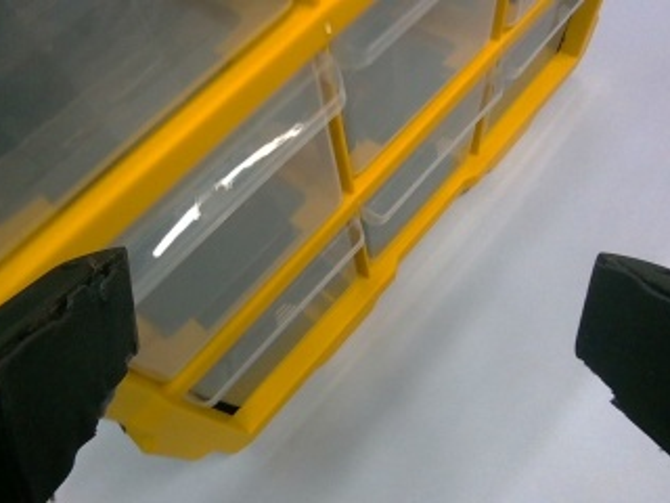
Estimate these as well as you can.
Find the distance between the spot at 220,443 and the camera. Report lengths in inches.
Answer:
9.5 inches.
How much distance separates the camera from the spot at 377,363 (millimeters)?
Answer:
297 millimeters.
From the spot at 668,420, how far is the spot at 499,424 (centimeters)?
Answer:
21.6 centimeters.
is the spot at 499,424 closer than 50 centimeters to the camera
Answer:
Yep.
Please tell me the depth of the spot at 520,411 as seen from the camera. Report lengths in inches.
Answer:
10.8 inches.
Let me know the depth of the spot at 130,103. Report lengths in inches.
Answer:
4.4 inches.
